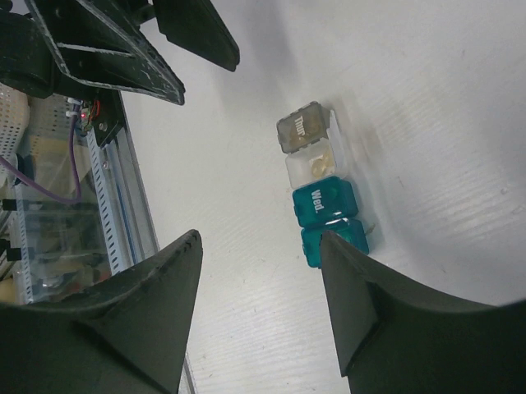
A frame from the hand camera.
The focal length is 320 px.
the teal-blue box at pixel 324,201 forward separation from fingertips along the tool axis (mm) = 58
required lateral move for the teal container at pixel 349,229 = right
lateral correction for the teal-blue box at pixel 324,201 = right
